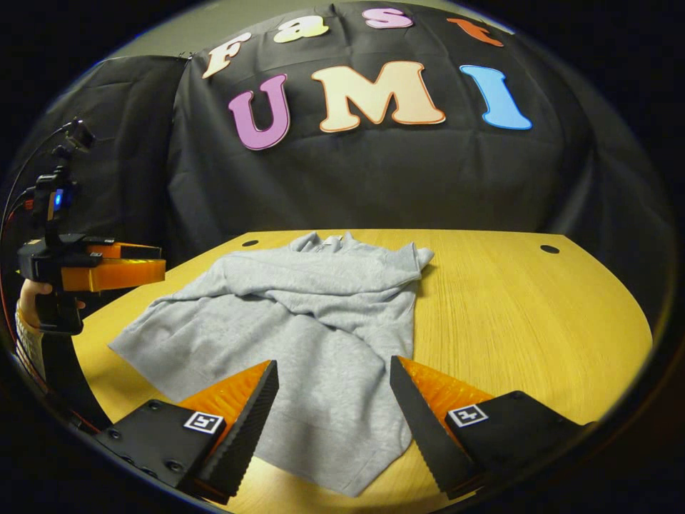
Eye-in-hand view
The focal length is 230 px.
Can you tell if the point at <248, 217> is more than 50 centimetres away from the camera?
Yes.
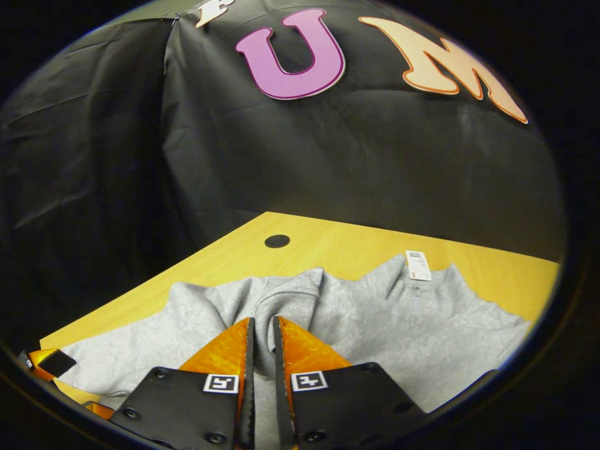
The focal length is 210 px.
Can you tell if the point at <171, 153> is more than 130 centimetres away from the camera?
No.
